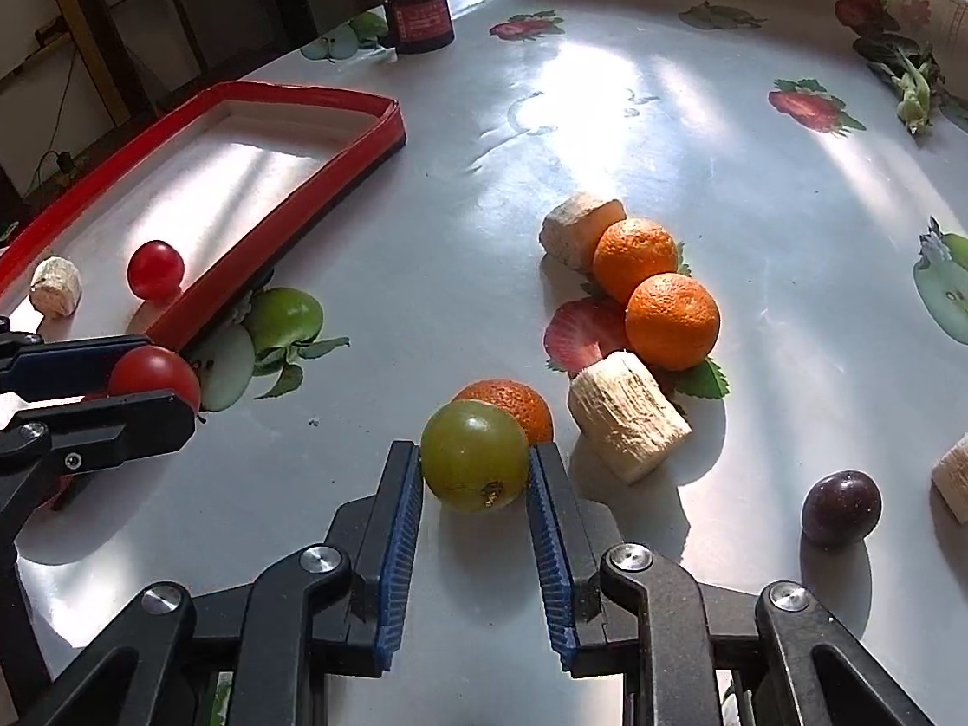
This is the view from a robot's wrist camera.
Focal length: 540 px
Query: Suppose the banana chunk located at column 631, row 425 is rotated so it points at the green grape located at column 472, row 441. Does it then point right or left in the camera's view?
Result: left
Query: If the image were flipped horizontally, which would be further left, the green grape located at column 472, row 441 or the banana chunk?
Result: the banana chunk
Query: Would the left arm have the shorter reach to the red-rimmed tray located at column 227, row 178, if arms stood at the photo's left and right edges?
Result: yes
